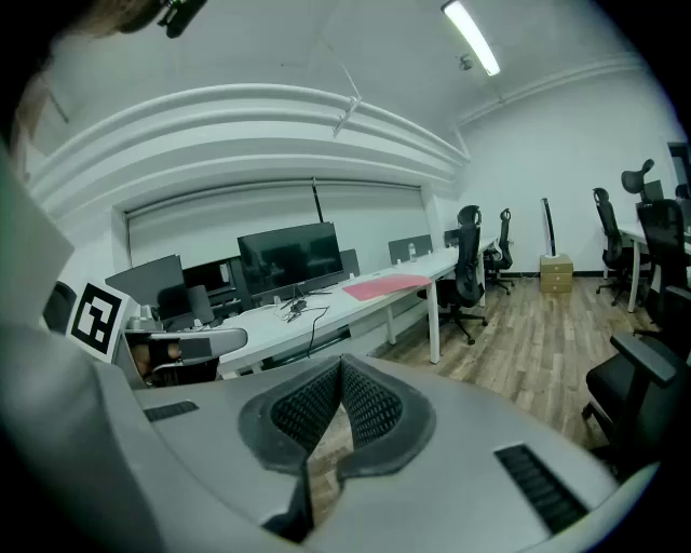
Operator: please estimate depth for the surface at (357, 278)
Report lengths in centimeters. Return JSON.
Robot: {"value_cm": 136.0}
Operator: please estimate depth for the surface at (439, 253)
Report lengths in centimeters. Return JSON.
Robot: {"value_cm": 178.2}
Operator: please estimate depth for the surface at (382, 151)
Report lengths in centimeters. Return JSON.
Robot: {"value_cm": 153.7}
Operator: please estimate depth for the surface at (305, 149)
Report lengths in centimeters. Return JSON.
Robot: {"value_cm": 122.4}
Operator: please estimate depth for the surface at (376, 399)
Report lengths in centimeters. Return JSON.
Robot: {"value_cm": 7.2}
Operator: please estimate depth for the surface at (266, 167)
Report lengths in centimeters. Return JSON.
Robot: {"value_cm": 109.2}
